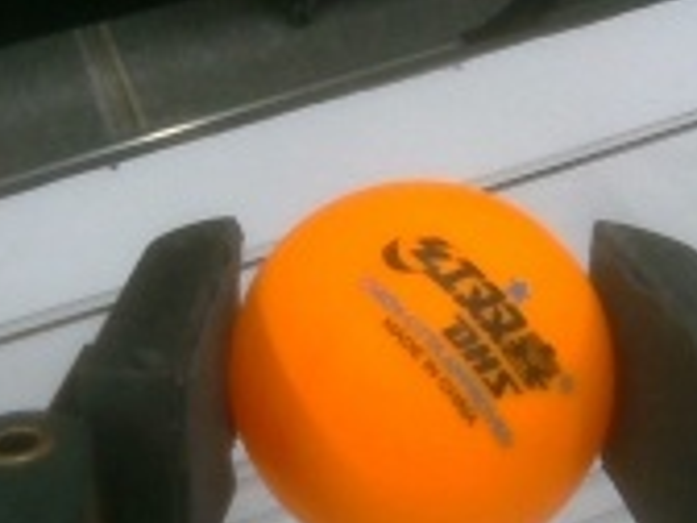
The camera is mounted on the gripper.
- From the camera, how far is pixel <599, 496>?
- ~8.5 inches
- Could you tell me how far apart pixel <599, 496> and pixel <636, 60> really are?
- ~6.8 inches
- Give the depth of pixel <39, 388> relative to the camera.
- ~9.1 inches
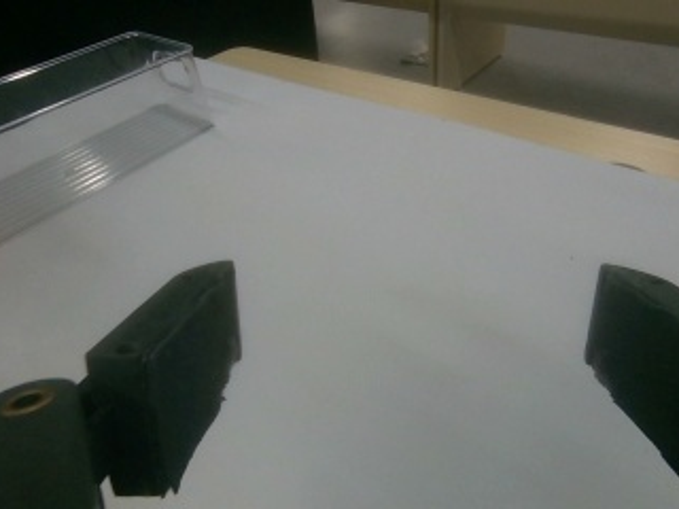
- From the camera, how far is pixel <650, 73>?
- ~73.1 inches
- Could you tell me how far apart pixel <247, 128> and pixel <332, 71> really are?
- ~7.4 inches
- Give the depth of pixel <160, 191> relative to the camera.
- ~14.9 inches
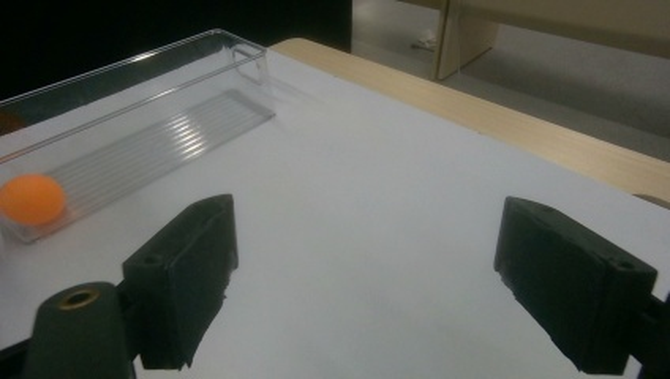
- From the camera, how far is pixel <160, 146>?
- ~13.8 inches
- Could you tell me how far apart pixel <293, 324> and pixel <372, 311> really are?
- ~2.0 inches
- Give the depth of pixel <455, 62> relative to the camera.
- ~71.0 inches
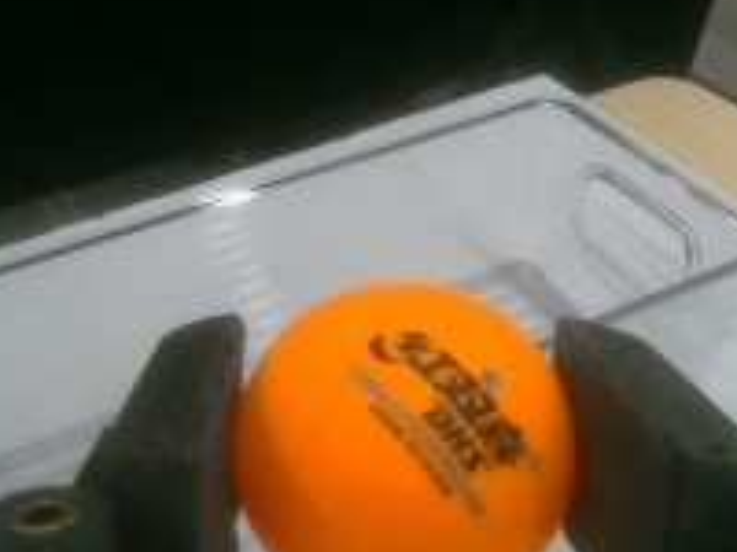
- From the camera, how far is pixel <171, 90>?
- ~49.4 inches
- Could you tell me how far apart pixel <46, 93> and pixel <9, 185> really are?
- ~6.8 inches
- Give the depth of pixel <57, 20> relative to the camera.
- ~43.2 inches
